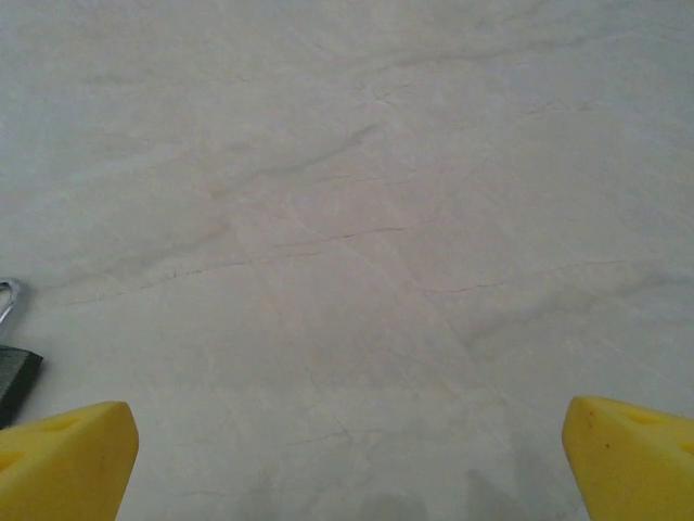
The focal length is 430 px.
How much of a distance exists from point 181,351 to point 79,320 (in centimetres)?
5.0

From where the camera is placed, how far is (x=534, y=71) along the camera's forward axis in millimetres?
246

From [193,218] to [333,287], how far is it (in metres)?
0.079

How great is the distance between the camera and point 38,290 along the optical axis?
0.190 meters

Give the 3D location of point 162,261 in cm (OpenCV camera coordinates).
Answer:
(-8.2, 0.0, 19.3)

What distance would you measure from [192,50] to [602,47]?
258 mm

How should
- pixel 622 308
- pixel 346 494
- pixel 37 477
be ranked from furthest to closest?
pixel 622 308, pixel 346 494, pixel 37 477

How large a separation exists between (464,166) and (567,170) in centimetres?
4.9

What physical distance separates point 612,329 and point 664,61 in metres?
0.181

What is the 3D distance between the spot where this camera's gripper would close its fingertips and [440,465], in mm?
66

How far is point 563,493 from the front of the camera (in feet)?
0.441

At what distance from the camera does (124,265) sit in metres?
0.194

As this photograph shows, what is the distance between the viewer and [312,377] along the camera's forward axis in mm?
160

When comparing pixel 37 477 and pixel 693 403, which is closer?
pixel 37 477

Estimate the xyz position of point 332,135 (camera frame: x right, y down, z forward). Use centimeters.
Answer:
(-0.5, -6.8, 22.9)

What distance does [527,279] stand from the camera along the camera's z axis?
0.175 metres

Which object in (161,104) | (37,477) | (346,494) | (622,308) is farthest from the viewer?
(161,104)

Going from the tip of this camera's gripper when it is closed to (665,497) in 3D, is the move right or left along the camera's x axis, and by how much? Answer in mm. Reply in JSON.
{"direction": "right", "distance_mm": 49}

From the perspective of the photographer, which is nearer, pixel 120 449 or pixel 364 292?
pixel 120 449

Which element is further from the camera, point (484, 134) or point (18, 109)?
point (18, 109)

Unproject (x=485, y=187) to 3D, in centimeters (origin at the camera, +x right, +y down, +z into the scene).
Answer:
(6.8, -3.6, 20.3)

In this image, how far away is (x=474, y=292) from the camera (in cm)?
17.4

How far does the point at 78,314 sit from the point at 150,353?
41mm

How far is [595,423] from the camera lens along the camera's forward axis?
82 mm

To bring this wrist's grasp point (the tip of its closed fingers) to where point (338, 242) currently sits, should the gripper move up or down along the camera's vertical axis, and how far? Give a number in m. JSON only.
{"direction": "up", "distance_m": 0.044}

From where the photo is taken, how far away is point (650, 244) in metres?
0.179

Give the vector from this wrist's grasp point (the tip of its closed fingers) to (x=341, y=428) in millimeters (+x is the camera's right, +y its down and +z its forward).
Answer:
(-2, 23, 57)
